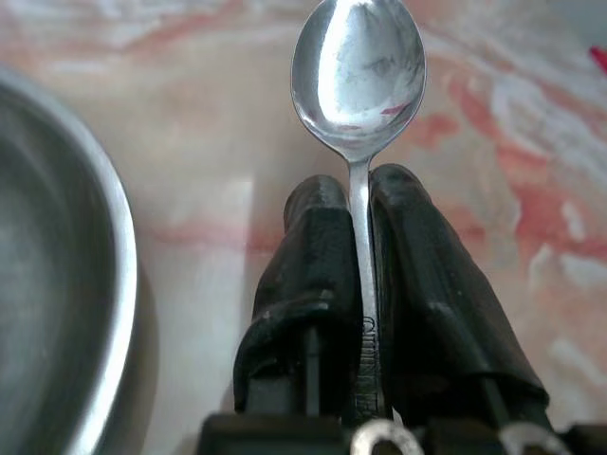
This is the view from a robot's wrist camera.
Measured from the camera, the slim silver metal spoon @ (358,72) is 112 mm away.
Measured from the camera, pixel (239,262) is 132 mm away.
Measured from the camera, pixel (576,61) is 307 mm away.
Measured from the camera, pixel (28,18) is 180 mm away.
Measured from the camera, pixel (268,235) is 141 mm away.
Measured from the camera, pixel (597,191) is 212 mm away.
